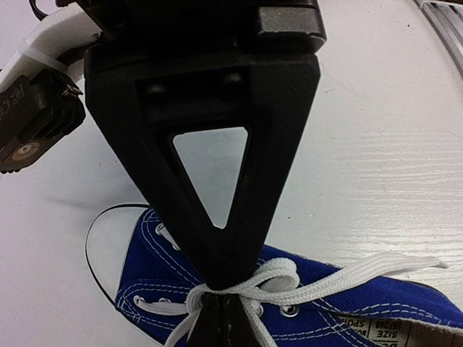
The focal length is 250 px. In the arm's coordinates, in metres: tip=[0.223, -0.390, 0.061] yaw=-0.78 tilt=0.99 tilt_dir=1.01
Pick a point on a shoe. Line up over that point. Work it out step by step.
Shoe: pixel (301, 301)
Where the gripper would land: (256, 293)
Error right in the picture ≈ 0.030 m
Error up in the picture ≈ -0.005 m
Picture right, in the arm's axes = (cos(yaw), sin(yaw)) = (cos(-0.78), sin(-0.78)) = (0.711, -0.703)
Picture up, in the arm's axes = (-sin(yaw), cos(yaw)) = (0.703, 0.711)
Move = error right · picture right + error up · picture up = 0.030 · (0.711, -0.703) + (-0.005) · (0.703, 0.711) = (0.018, -0.025) m
Target = tip + move = (0.223, -0.390) + (0.018, -0.025) = (0.241, -0.415) m
Length of the move = √(0.018² + (-0.025)²) = 0.031 m
Lined up before the move (within 0.02 m)? 0.031 ≥ 0.02, so no
